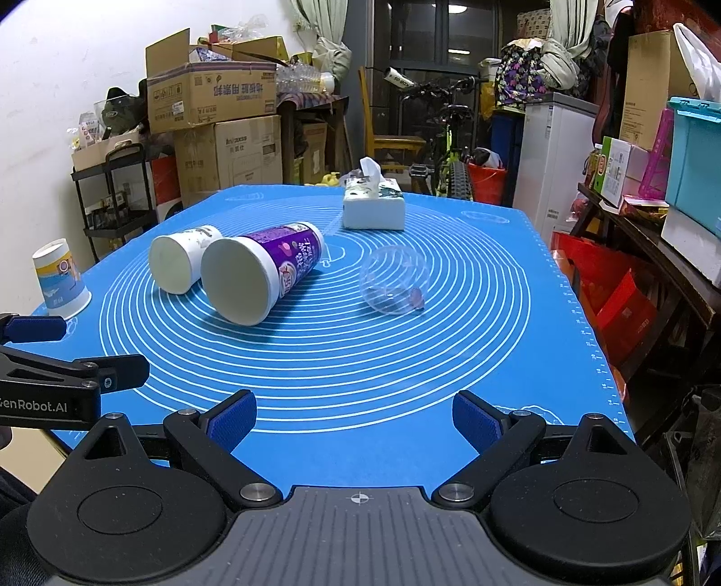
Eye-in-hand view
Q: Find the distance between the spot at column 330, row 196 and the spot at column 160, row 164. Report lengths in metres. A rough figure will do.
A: 0.89 metres.
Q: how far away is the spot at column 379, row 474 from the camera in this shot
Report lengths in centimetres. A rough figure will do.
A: 18 centimetres.
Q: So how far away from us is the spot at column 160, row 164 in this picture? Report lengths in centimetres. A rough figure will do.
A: 104 centimetres.
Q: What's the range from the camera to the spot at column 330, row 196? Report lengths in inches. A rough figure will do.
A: 25 inches.
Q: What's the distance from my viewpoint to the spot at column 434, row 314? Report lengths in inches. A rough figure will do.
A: 12 inches.
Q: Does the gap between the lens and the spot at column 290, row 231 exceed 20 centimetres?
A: Yep.
